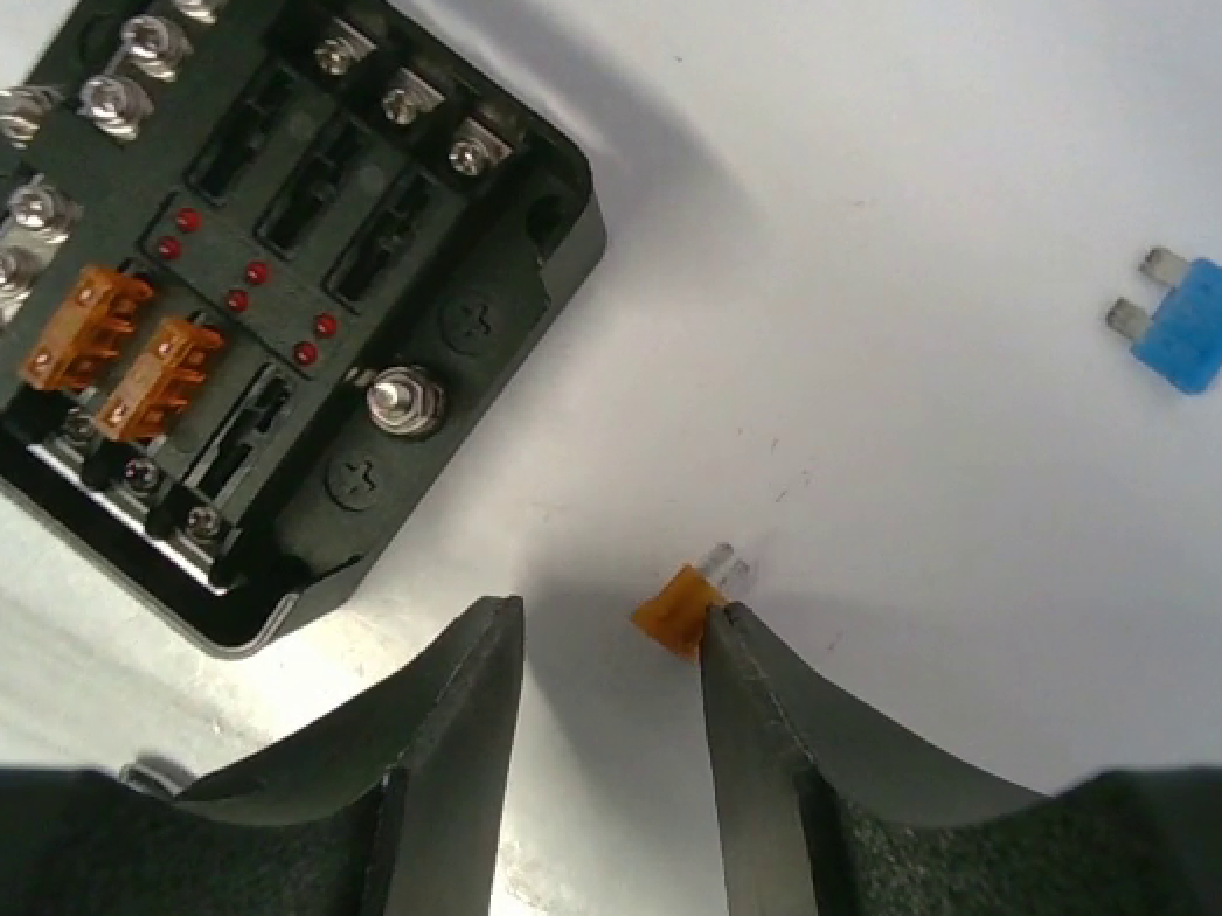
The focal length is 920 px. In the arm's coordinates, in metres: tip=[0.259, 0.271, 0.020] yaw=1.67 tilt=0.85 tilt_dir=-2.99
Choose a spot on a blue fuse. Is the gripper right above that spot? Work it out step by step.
Blue fuse: at (1211, 309)
Where the gripper would land: (597, 613)
Offset right in the picture ~ 0.097 m
Offset up in the picture ~ 0.049 m
Picture right, in the arm's axes = (cos(yaw), sin(yaw)) = (cos(1.67), sin(1.67)) = (-0.099, 0.995)
Picture up, in the arm's axes = (-sin(yaw), cos(yaw)) = (-0.995, -0.099)
Move = offset right * picture right + offset up * picture up = 0.097 * (-0.099, 0.995) + 0.049 * (-0.995, -0.099) = (-0.058, 0.092) m
Goal = tip + move = (0.259, 0.271) + (-0.058, 0.092) = (0.201, 0.363) m
Length of the move = sqrt((-0.058)**2 + 0.092**2) = 0.109 m
Lined up (within 0.02 m)? 0.109 >= 0.02, so no
